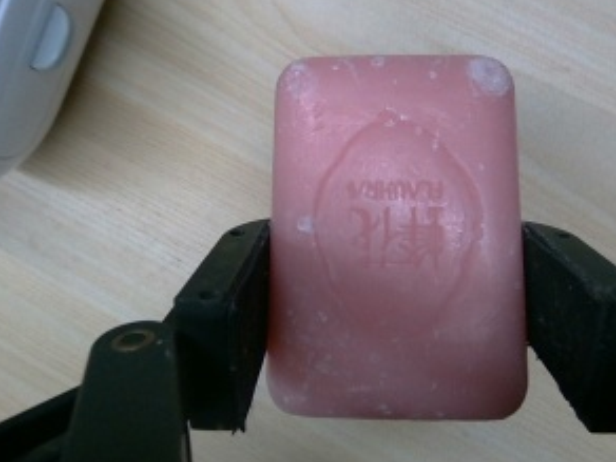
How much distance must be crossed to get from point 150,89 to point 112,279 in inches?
3.02

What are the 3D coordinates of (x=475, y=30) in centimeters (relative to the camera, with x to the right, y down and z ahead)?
(6.0, -7.2, 15.7)

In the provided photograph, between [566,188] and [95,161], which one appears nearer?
[566,188]

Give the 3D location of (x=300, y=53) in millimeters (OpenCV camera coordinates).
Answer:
(-2, -66, 171)

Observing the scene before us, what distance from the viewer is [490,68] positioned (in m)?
0.086

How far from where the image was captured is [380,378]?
8.5 centimetres

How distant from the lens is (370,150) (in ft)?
0.287

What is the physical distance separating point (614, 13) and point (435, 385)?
148 millimetres

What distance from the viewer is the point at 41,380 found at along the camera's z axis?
0.664 ft

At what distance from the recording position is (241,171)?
0.179 meters

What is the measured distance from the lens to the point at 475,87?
0.283ft

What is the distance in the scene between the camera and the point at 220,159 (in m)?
0.180

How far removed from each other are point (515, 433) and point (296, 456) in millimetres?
85

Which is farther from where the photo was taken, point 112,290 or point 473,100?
point 112,290

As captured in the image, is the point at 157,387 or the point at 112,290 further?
the point at 112,290

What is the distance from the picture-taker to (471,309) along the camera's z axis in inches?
3.26

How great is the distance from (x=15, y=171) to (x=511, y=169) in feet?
0.632

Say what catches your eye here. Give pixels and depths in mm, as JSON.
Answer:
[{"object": "pink soap bar", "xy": [395, 235], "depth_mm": 85}]
